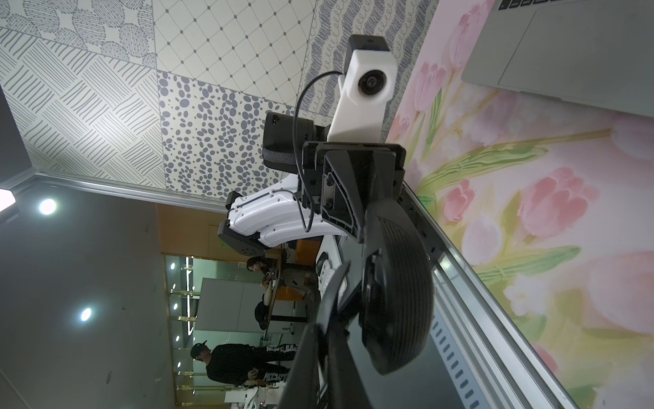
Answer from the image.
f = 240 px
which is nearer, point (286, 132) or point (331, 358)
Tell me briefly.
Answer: Point (331, 358), I think.
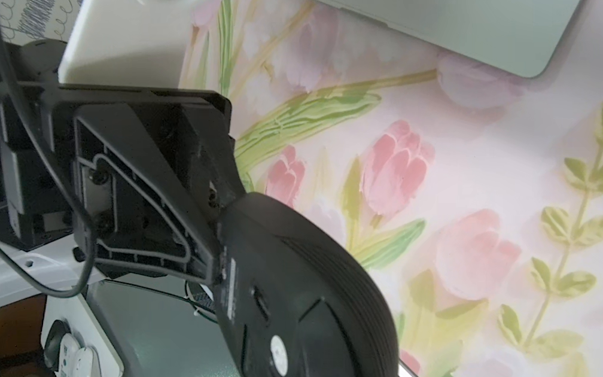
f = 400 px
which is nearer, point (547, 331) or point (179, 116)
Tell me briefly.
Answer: Point (179, 116), I think.
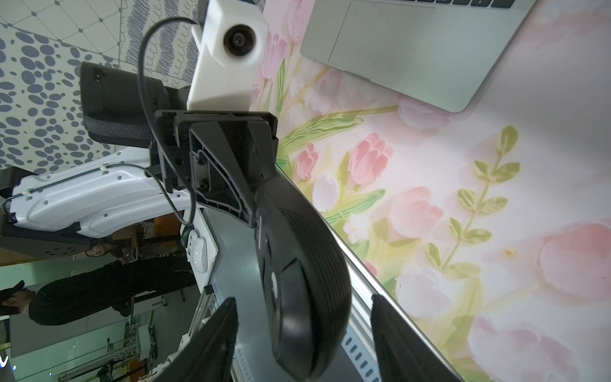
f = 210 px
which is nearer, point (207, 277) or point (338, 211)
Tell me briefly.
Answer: Point (338, 211), I think.
